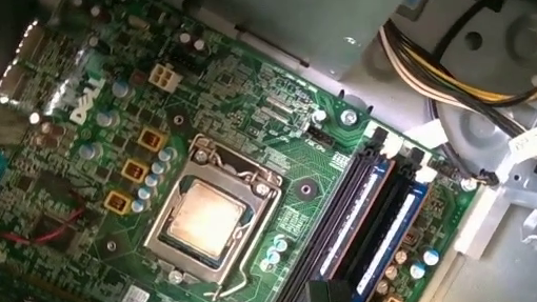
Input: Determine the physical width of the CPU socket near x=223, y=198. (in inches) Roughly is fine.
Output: 2
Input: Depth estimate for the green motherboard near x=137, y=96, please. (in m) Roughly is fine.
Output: 0.21
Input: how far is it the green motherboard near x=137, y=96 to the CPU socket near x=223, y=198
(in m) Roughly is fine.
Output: 0.07
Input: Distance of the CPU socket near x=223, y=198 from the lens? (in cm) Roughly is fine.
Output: 21
